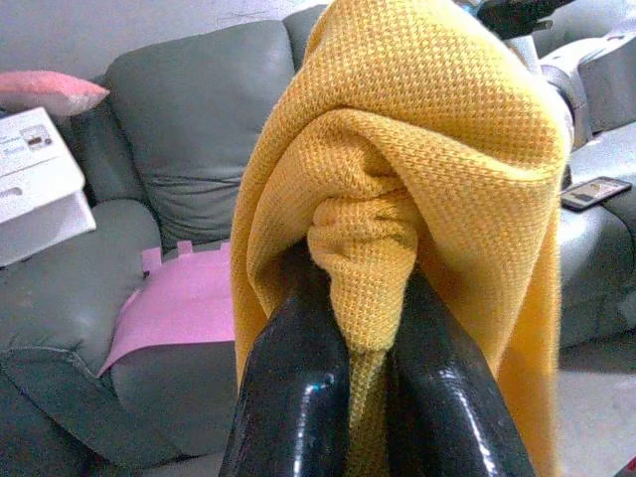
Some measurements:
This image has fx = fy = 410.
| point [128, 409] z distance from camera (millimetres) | 781 |
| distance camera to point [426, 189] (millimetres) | 64 |
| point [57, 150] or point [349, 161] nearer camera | point [349, 161] |
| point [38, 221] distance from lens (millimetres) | 898 |
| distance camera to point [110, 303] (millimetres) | 828 |
